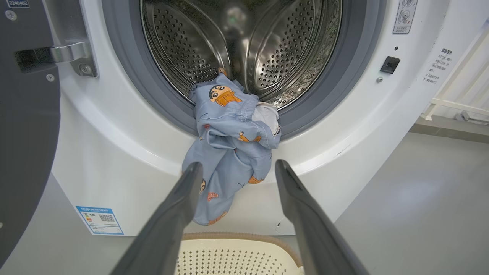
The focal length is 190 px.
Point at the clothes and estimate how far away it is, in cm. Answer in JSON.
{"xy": [229, 141], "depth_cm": 26.1}
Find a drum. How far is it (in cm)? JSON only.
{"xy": [245, 42], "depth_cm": 53.7}
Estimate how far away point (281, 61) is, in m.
0.599
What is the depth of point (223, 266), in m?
0.386
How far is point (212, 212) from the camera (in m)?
0.316
